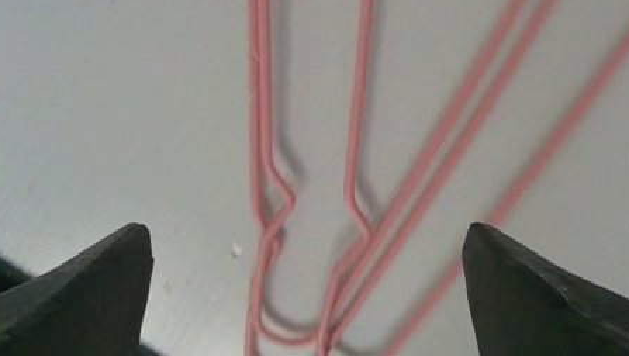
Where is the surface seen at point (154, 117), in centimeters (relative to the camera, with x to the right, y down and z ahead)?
(-6.8, -2.6, 25.7)

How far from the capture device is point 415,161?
9.99 inches

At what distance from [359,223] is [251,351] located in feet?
0.29

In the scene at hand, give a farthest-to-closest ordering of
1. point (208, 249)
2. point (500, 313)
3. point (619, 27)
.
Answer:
1. point (208, 249)
2. point (619, 27)
3. point (500, 313)

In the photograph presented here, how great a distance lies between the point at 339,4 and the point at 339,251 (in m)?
0.11

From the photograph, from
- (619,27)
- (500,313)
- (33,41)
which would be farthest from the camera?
(33,41)

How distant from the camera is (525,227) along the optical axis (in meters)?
0.26

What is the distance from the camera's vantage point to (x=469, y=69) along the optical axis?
0.24 meters

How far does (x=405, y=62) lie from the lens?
0.24 meters

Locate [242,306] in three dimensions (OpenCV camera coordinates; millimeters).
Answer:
(-34, 60, 286)

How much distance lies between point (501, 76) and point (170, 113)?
13.6 centimetres

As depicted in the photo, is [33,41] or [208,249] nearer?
[33,41]

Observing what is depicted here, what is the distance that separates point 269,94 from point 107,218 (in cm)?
9.6

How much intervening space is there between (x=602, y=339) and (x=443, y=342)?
213mm

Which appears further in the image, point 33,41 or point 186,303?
point 186,303

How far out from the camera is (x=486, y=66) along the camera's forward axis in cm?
23.7

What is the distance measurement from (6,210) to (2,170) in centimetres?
1.9

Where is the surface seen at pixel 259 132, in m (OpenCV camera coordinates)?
(-0.023, -0.019, 0.255)

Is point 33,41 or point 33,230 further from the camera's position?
point 33,230

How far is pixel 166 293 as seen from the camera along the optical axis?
28.7 centimetres

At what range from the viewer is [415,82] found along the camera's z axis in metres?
0.24

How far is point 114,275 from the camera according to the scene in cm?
11.9

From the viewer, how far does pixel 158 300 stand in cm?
28.9
